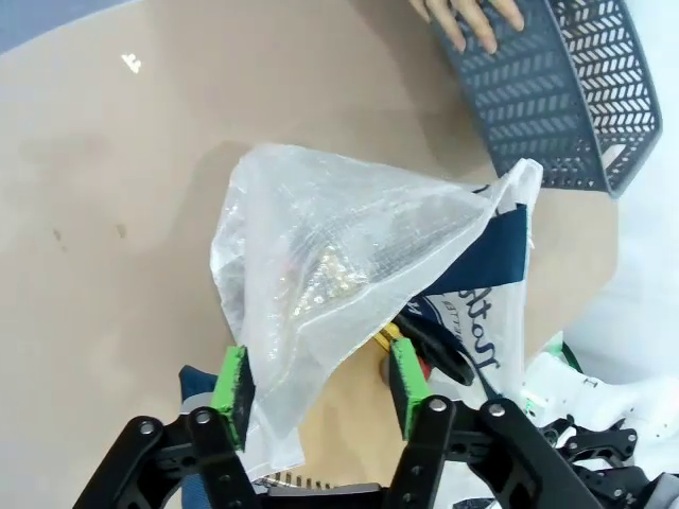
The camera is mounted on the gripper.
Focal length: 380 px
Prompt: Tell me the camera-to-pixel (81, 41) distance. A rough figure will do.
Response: Roughly 0.23 m.

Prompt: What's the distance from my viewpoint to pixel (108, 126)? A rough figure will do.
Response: Roughly 0.26 m.

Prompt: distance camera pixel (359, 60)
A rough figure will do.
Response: Roughly 0.34 m.

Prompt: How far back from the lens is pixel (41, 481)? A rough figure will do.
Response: Roughly 0.27 m.

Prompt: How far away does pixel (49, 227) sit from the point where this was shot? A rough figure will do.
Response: Roughly 0.25 m.

